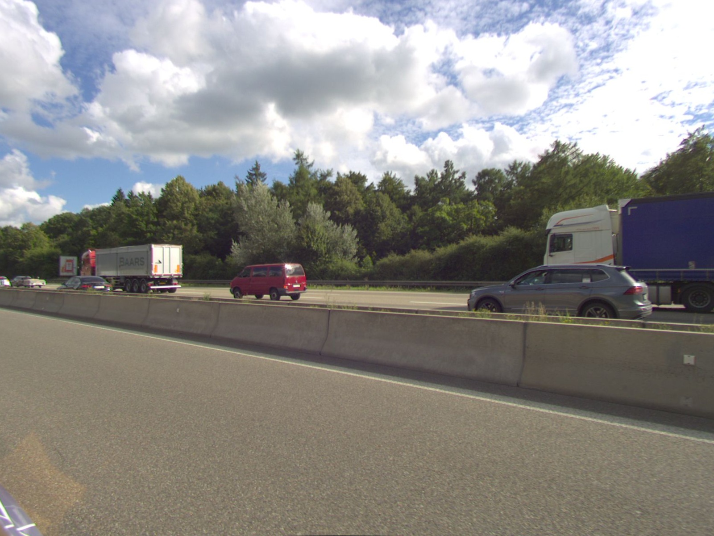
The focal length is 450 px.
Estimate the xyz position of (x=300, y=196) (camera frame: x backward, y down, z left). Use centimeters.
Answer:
(-6759, -1054, 861)

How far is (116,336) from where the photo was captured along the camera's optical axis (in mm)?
10787

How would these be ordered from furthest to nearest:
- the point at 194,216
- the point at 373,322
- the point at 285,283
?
1. the point at 194,216
2. the point at 285,283
3. the point at 373,322

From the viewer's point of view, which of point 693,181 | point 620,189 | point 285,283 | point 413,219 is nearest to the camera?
point 285,283

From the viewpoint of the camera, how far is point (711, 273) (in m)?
15.4

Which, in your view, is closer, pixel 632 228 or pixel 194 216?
pixel 632 228

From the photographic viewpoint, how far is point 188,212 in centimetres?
7382

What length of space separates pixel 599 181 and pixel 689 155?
7.70 metres

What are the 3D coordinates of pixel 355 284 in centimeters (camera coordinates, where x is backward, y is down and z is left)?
(-3790, 139, 13)

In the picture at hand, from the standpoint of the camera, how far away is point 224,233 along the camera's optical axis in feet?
257

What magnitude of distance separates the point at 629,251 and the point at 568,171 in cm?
3232

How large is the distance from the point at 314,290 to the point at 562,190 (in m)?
36.0

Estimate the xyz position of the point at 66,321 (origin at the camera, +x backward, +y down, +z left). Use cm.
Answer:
(-1455, 174, 971)

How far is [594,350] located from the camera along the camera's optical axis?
5.31 m

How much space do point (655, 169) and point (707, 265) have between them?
41111 mm

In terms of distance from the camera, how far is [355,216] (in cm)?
6145

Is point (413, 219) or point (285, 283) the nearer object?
point (285, 283)

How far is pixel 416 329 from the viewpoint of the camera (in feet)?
22.7

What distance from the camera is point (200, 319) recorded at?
10.7 metres

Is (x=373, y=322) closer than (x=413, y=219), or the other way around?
(x=373, y=322)

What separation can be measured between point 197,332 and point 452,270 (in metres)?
30.0

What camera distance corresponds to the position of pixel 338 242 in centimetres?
4983

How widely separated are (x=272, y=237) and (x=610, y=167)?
41.5 m
